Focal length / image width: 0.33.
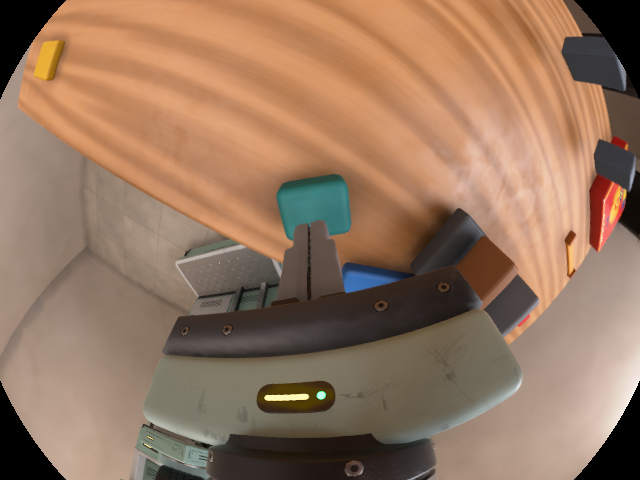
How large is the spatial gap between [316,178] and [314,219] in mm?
36

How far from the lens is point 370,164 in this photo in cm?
18.4

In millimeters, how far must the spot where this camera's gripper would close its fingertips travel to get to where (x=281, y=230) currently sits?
74

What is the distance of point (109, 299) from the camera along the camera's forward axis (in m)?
0.970

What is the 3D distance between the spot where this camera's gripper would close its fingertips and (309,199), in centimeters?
3.0

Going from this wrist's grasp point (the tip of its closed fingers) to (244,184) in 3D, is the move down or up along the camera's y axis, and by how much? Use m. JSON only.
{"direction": "up", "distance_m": 0.049}

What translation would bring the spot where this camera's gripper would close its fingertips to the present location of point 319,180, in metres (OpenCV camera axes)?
(0.005, -0.045, 0.016)

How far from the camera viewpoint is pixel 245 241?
22.2 cm

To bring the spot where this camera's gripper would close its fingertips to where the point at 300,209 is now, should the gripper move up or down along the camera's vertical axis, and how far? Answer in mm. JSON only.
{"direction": "up", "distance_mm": 20}

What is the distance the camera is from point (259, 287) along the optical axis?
1025 millimetres

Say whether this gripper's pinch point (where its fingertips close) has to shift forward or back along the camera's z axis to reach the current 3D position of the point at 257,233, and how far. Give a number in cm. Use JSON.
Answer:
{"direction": "forward", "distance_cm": 6.5}

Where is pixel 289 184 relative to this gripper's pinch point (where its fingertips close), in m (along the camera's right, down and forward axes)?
(-0.020, -0.043, 0.020)

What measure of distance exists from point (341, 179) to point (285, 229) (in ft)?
0.209

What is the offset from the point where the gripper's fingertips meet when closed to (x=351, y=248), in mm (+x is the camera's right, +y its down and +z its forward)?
(40, 14, 80)

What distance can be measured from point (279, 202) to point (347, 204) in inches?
2.18

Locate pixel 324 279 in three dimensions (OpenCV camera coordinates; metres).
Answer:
(0.002, 0.017, 0.092)

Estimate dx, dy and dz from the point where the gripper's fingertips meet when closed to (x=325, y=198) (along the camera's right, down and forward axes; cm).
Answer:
(1.0, -2.8, 1.2)

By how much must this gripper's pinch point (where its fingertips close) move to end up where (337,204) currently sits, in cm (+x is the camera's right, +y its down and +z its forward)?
(1.9, -2.4, 1.5)

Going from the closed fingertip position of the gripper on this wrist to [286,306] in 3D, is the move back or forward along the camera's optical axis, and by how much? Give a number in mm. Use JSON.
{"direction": "back", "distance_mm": 86}

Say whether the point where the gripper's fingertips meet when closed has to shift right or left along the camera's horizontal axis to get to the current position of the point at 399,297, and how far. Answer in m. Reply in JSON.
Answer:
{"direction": "right", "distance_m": 0.029}
